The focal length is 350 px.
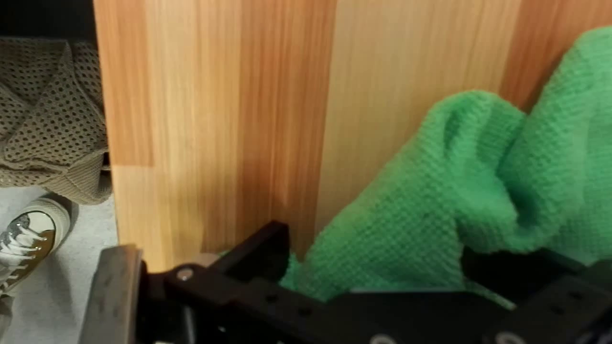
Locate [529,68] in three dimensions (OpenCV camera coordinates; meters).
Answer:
(0.079, -0.037, 0.124)

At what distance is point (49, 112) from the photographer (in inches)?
22.39

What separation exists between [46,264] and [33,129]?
0.37 m

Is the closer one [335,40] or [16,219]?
[335,40]

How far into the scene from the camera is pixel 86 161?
61.3 cm

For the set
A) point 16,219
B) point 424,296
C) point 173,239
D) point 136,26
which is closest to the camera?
point 424,296

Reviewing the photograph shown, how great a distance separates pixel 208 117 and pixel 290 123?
0.100 feet

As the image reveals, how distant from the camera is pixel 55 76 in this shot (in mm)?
563

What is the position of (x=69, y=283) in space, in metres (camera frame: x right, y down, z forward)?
(-0.536, 0.249, 0.795)

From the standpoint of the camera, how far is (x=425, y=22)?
0.12 m

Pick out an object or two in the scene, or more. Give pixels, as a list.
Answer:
- crumpled green textured cloth towel (468, 186)

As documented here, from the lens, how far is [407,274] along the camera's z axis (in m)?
0.11

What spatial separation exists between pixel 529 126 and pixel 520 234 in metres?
0.04

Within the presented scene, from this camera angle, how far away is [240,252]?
117mm

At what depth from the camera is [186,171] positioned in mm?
136

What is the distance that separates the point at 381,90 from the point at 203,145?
6.9 cm

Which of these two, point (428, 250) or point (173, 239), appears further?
point (173, 239)

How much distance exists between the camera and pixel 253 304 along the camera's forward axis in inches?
3.64
